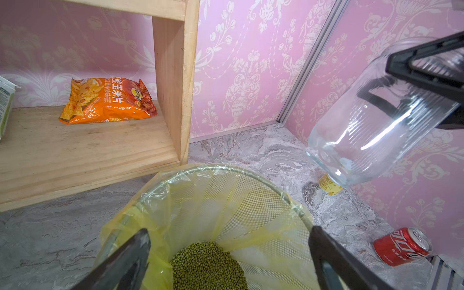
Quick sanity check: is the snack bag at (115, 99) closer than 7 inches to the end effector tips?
No.
